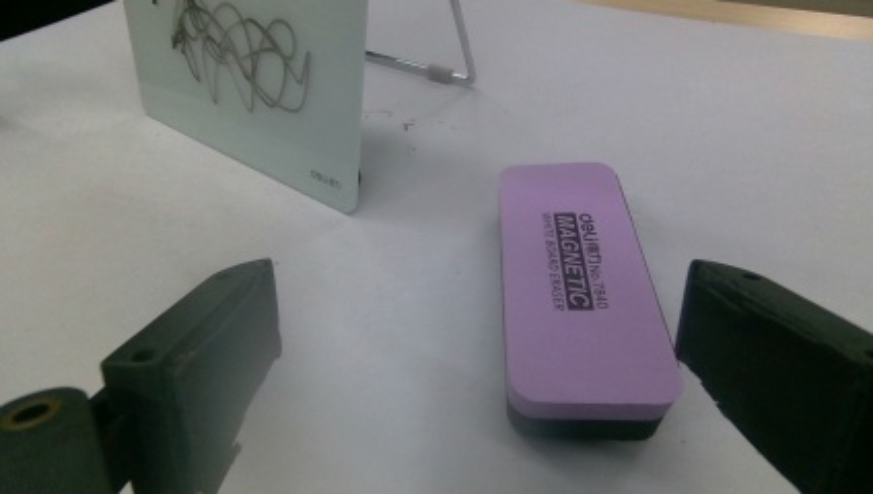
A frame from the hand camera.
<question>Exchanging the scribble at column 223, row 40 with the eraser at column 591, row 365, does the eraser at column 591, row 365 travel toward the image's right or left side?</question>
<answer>Left</answer>
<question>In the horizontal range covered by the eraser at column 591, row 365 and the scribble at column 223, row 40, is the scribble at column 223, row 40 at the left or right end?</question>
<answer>Left</answer>
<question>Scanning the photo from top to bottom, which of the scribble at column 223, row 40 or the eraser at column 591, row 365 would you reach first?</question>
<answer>The scribble</answer>
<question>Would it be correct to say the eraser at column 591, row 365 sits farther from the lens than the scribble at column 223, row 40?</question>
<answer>No</answer>
